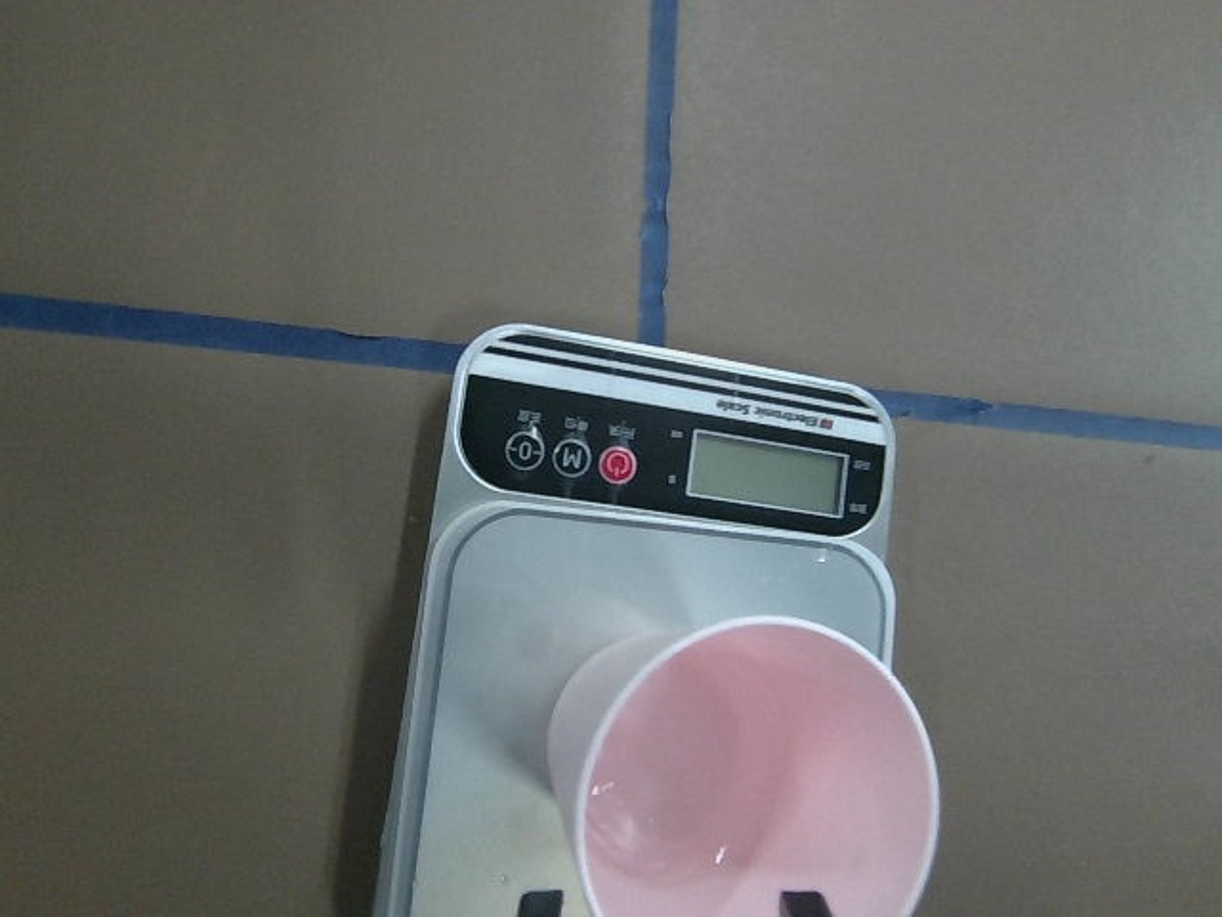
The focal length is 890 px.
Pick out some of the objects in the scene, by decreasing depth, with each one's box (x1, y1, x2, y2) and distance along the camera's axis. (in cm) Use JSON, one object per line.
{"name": "electronic kitchen scale", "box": [374, 325, 894, 917], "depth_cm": 27.2}
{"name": "pink plastic cup", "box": [548, 617, 939, 917], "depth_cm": 24.6}

